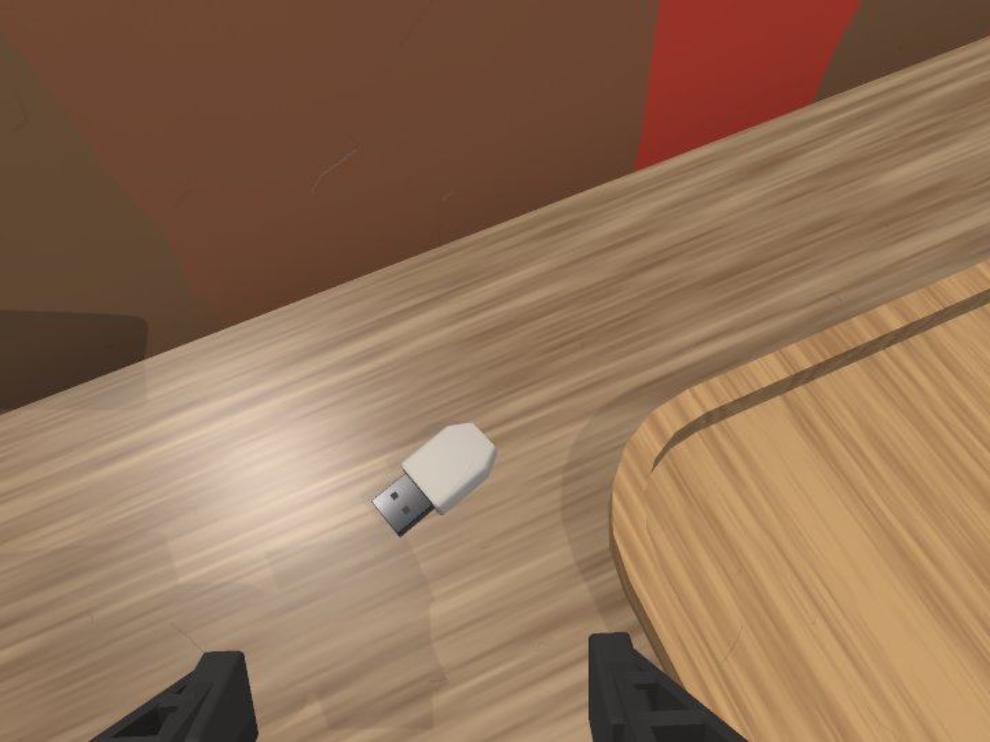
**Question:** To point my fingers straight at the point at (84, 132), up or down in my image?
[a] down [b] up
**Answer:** b

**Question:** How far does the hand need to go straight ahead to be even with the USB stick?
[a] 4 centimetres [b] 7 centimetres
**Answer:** b

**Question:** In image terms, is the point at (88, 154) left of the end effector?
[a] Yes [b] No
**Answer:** a

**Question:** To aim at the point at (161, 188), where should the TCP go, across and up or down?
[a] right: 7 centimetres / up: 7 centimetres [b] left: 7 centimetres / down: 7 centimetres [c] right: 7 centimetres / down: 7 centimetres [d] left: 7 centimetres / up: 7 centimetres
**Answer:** d

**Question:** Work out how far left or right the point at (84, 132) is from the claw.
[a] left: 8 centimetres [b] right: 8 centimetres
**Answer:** a

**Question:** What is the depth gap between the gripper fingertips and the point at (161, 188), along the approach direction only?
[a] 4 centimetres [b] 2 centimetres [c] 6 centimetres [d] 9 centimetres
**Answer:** d

